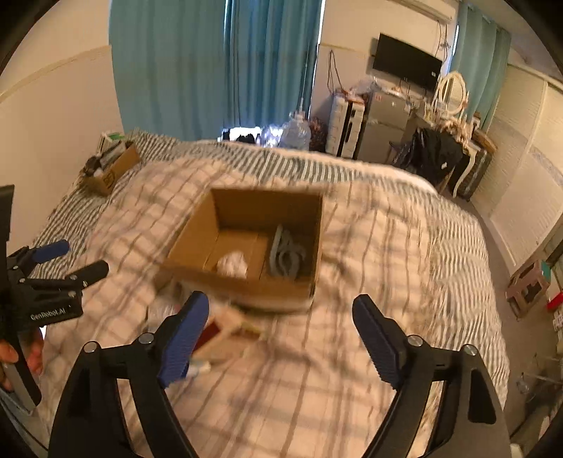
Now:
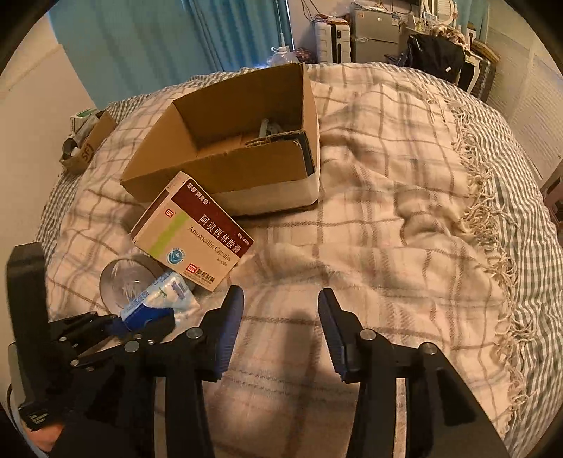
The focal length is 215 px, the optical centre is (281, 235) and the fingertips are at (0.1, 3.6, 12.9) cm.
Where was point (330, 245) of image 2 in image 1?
[312, 342]
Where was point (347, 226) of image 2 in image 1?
[324, 329]
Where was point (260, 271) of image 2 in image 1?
[266, 351]
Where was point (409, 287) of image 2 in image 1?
[355, 373]
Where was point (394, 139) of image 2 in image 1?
[373, 263]
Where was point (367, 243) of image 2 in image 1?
[335, 342]
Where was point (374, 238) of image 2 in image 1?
[340, 340]
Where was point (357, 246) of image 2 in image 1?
[328, 344]
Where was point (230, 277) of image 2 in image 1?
[244, 350]
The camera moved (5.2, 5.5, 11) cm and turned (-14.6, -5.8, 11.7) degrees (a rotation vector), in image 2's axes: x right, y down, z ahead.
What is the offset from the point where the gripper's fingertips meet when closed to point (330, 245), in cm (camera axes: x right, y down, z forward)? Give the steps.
Same point in image 1: (312, 342)
Lens distortion: too large to triangulate
Depth by eye ~ 19.7 cm
Right of the camera = (x - centre x) * depth / focal length = (330 - 281) * 19.7 / 215 = 4.5 cm
Down from the camera = (y - centre y) * depth / focal length = (245 - 235) * 19.7 / 215 = 0.9 cm
Offset = (right, down, depth) - fingertips = (4.5, 0.9, 19.7) - (0.1, 3.6, 12.9) = (4.4, -2.7, 6.8) cm
Between the fingers? no
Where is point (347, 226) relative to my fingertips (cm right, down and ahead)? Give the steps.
Same point in image 1: (324, 329)
Lens distortion: too large to triangulate
Depth by eye ~ 20.8 cm
Right of the camera = (x - centre x) * depth / focal length = (347 - 281) * 20.8 / 215 = 6.4 cm
Down from the camera = (y - centre y) * depth / focal length = (226 - 235) * 20.8 / 215 = -0.9 cm
Offset = (right, down, depth) - fingertips = (6.4, -0.9, 20.8) - (0.1, 3.6, 12.9) = (6.3, -4.5, 7.9) cm
Between the fingers? no
